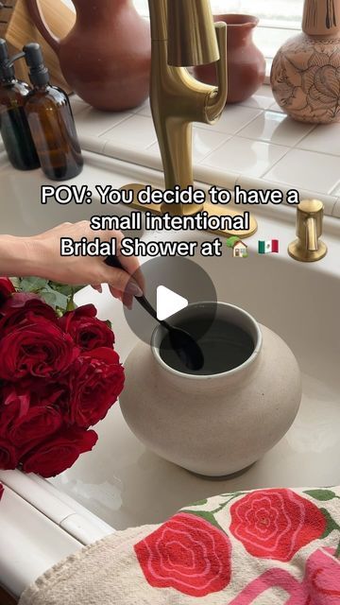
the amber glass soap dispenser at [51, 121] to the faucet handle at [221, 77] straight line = 347mm
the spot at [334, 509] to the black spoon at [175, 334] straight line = 290mm
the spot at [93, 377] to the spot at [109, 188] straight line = 494mm
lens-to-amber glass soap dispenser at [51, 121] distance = 1353mm
